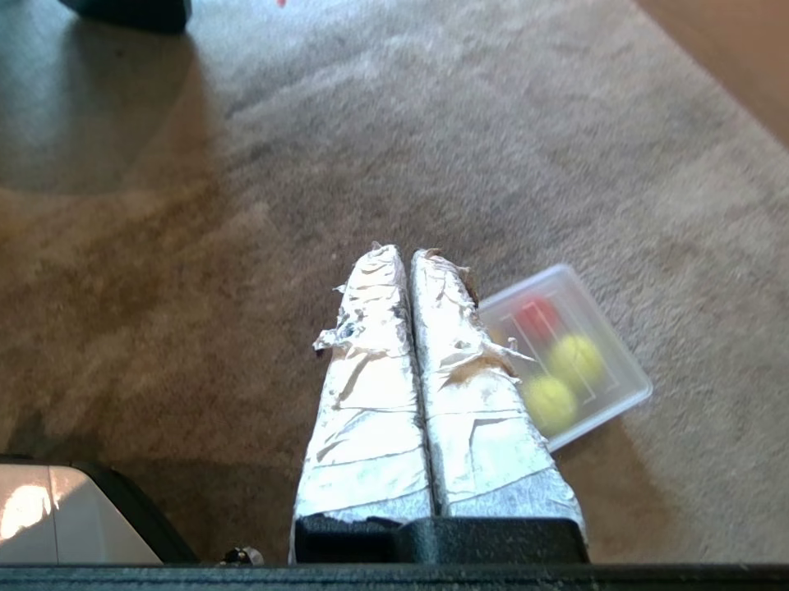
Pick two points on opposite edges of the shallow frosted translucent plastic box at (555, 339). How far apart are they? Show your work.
Actual size ≈ 18.4 cm
Edges: (522, 280), (603, 422)
Size in the image = √((603 - 522)² + (422 - 280)²) = 163 px
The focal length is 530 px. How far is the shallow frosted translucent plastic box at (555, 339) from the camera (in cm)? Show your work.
Distance = focal length · actual size / size in the image = 530 · 18.4 / 163 = 59.8 cm
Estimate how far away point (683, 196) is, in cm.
77.5
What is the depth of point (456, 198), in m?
0.766
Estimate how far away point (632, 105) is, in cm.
83.2
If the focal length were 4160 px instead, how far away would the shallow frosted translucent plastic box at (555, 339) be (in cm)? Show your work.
Distance = focal length · actual size / size in the image = 4160 · 18.4 / 163 = 469.6 cm
